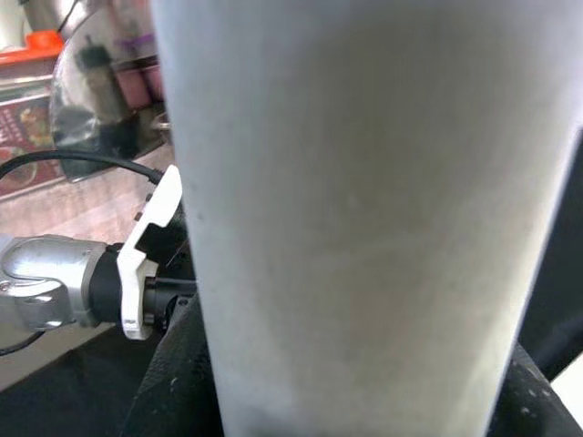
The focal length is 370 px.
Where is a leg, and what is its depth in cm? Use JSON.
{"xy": [364, 199], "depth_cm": 4.9}
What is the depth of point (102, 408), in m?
0.257
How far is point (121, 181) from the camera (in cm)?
87.0
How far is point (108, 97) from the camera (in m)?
0.853
